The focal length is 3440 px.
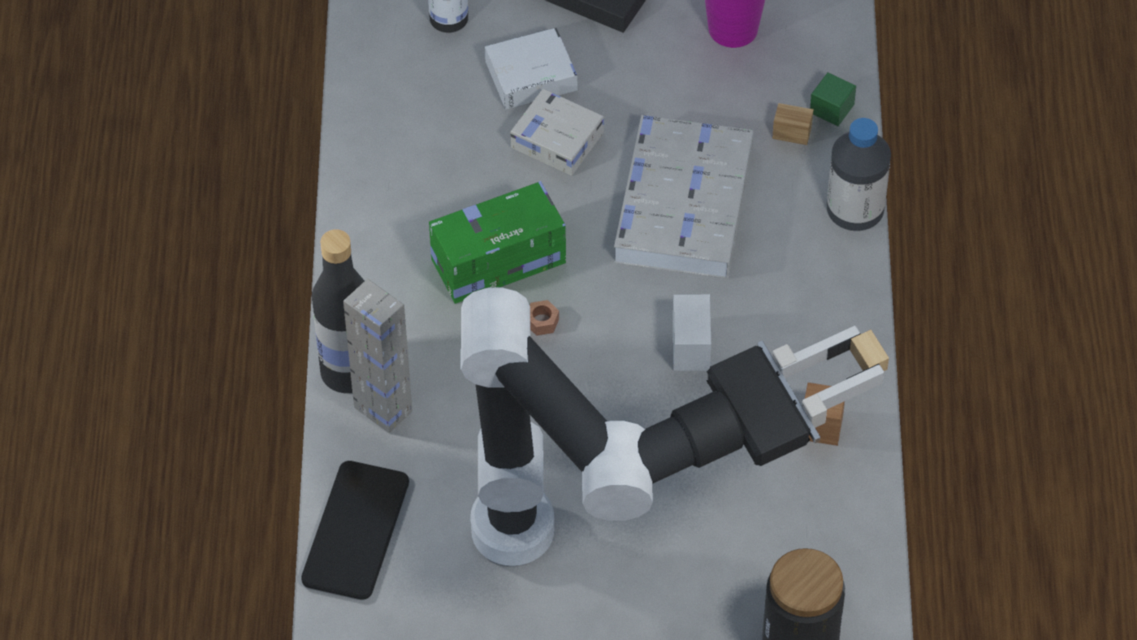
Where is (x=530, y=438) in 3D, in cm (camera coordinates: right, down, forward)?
(-3.7, 11.7, 337.0)

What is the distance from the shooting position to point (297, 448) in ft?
14.764

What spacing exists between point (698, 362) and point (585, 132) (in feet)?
1.045

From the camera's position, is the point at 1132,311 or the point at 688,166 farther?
the point at 1132,311

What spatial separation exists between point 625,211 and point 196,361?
1.037 m

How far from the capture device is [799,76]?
3867mm

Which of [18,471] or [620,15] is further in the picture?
[18,471]

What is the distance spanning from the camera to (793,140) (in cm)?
380.9

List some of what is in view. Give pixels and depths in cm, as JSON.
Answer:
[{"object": "block", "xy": [691, 332], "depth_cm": 360.7}]

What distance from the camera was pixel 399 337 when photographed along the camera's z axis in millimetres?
3486

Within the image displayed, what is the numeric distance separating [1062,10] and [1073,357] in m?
0.600

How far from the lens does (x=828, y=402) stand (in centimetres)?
324.5

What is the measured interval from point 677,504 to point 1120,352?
1218 mm

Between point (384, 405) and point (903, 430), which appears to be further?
point (903, 430)

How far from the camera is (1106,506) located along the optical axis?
4.445 meters

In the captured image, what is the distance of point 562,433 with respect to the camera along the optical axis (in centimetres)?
320.5

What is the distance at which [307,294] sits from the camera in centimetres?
464.1

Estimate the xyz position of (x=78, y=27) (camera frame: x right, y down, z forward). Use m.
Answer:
(-0.699, -0.418, 4.909)
